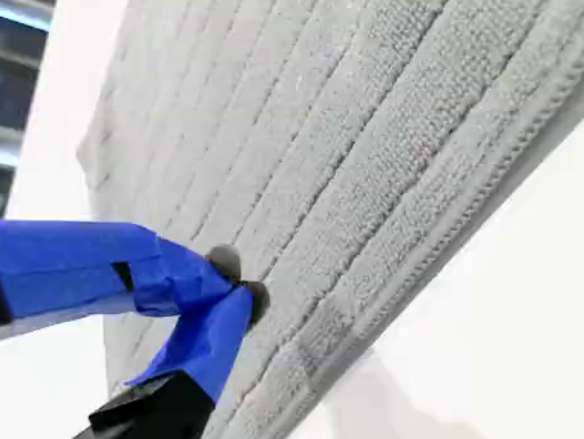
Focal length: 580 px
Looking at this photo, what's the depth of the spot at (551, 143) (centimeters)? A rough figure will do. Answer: 11 cm
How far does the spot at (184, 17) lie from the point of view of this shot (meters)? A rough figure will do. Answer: 0.29 m
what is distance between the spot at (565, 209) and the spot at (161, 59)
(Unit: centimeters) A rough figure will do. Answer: 25 cm
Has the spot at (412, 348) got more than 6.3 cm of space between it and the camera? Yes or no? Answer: yes
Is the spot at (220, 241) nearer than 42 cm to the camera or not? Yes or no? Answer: yes
